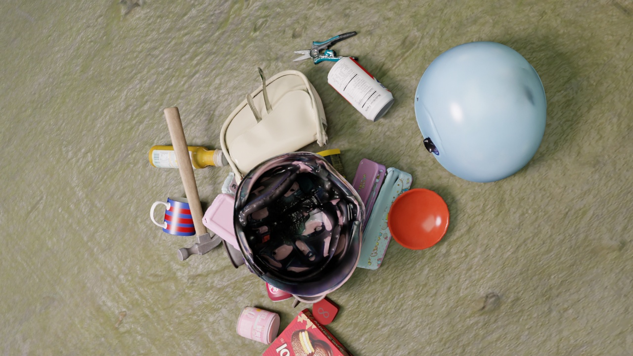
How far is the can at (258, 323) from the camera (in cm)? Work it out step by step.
Edge pixels: (238, 318), (278, 330)
Actual span ≈ 9.2 cm
Span in pixels = sqrt((278 - 238)^2 + (330 - 318)^2) = 42 px
Focal length ≈ 450 px
Distance = focal length * actual span / span in pixels = 450 * 9.2 / 42 = 98.6 cm
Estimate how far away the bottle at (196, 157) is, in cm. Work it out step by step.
Edge pixels: (148, 155), (225, 158)
Actual span ≈ 18.0 cm
Span in pixels = sqrt((225 - 148)^2 + (158 - 155)^2) = 77 px
Distance = focal length * actual span / span in pixels = 450 * 18.0 / 77 = 105.2 cm
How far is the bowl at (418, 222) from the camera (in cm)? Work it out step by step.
Edge pixels: (387, 217), (449, 217)
Actual span ≈ 12.3 cm
Span in pixels = 449 - 387 = 62 px
Distance = focal length * actual span / span in pixels = 450 * 12.3 / 62 = 89.3 cm
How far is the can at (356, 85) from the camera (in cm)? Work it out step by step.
Edge pixels: (334, 64), (386, 112)
Actual span ≈ 14.4 cm
Span in pixels = sqrt((386 - 334)^2 + (112 - 64)^2) = 71 px
Distance = focal length * actual span / span in pixels = 450 * 14.4 / 71 = 91.3 cm
